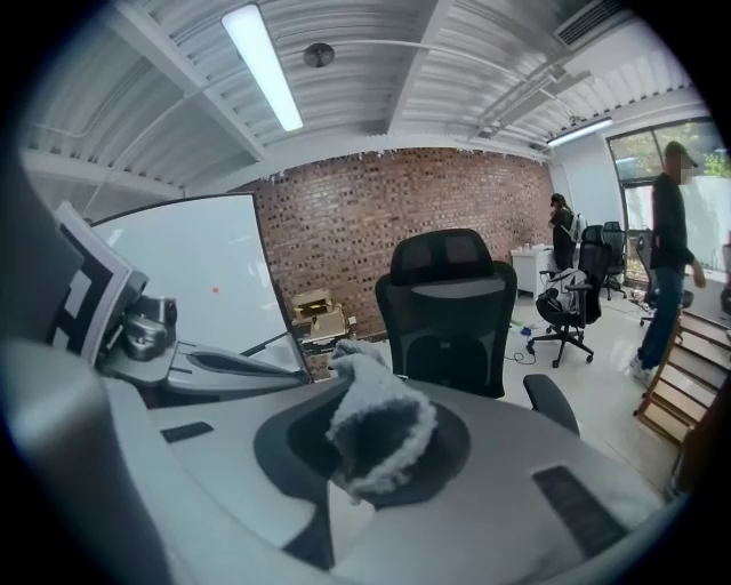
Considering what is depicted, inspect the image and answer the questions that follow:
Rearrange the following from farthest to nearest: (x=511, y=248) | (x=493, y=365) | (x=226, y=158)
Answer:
1. (x=511, y=248)
2. (x=226, y=158)
3. (x=493, y=365)

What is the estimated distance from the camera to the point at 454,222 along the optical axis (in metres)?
2.028

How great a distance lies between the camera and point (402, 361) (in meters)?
0.656

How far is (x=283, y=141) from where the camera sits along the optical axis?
5.449 ft

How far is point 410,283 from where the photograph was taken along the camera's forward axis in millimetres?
601

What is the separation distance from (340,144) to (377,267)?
1.619 meters

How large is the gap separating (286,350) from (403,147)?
9.380 ft

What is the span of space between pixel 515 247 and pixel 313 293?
300.3 cm

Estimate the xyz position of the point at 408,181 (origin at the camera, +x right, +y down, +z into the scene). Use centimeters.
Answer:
(51.9, -132.0, 188.8)

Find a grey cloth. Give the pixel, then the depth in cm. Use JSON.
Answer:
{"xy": [379, 433], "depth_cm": 6.3}

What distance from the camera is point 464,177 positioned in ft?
6.301

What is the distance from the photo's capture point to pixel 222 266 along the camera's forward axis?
70.5 cm

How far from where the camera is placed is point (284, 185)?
1.776 meters

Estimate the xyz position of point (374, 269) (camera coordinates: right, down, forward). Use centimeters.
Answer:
(9.4, -22.8, 205.8)

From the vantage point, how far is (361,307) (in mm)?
2137

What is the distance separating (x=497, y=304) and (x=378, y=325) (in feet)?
5.876

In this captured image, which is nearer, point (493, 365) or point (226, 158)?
point (493, 365)
